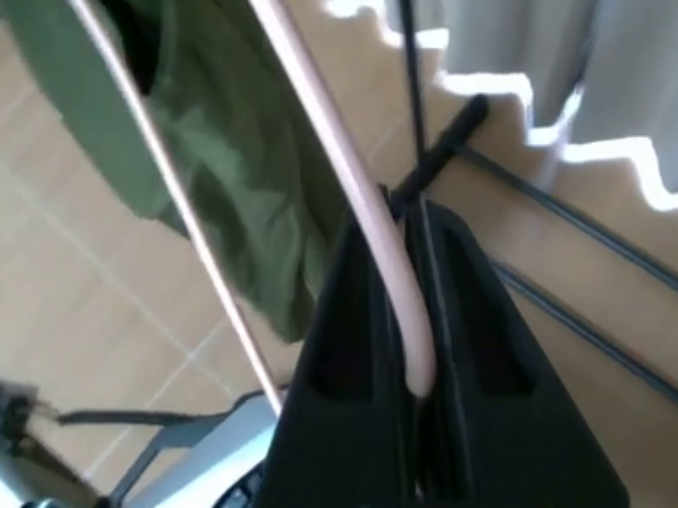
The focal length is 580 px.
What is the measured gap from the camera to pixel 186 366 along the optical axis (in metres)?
1.080

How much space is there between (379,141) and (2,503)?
89.7 cm

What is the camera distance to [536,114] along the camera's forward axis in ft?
3.383

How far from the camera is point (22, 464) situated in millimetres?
372

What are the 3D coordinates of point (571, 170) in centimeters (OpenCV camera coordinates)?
(41.7, -15.0, 102.0)

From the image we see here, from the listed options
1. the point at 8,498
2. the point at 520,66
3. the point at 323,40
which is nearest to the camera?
the point at 8,498

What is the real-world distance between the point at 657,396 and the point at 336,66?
0.850 m

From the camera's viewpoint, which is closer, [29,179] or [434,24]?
[434,24]

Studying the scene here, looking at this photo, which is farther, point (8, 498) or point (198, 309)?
point (198, 309)

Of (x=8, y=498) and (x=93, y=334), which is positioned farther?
(x=93, y=334)

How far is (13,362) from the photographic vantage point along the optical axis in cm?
116.1

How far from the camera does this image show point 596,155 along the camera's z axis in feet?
3.326

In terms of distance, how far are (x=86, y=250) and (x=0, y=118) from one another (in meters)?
0.434

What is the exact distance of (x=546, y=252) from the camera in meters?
0.983

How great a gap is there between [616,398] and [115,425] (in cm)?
85.8

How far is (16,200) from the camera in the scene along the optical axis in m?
1.278

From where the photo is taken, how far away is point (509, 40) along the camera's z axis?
89.8cm

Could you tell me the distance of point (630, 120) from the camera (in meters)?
0.902

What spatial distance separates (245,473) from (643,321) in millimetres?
650

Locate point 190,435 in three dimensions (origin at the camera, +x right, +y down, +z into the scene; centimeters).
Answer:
(-20.1, 24.7, 80.2)

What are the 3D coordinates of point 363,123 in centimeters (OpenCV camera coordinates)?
(4.9, -25.8, 114.4)

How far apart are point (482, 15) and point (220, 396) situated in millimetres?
783

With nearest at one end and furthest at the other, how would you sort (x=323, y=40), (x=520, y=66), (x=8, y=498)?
(x=8, y=498) → (x=520, y=66) → (x=323, y=40)
